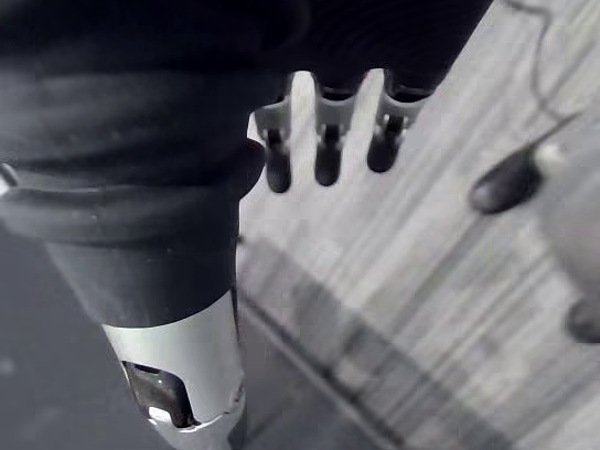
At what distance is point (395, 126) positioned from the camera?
12.7 cm

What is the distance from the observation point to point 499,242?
0.554 m

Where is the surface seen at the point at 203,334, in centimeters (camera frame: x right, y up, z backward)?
(-2.1, -2.4, -7.1)

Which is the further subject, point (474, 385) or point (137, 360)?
point (474, 385)

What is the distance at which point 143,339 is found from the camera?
0.066 m

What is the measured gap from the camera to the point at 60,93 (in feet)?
0.115

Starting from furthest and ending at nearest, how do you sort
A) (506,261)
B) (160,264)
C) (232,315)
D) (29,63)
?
1. (506,261)
2. (232,315)
3. (160,264)
4. (29,63)

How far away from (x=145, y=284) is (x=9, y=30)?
41 millimetres

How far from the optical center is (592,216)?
5.94 inches

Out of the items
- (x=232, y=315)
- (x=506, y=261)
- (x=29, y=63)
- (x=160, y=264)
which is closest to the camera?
(x=29, y=63)

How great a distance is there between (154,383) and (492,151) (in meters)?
0.605

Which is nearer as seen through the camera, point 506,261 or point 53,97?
point 53,97

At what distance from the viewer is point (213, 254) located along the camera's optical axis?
0.062 m

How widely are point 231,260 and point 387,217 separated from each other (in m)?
0.587

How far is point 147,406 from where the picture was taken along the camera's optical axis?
3.08 inches

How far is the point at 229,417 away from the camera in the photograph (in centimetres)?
9.0

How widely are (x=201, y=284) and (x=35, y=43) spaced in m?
0.044

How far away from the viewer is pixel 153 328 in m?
0.065

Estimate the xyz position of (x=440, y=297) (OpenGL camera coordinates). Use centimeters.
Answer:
(26.6, -13.8, -61.1)

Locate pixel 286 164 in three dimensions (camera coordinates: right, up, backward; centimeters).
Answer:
(-0.7, 2.9, -16.2)

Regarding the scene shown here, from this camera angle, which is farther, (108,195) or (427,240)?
(427,240)

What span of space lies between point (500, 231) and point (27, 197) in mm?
633
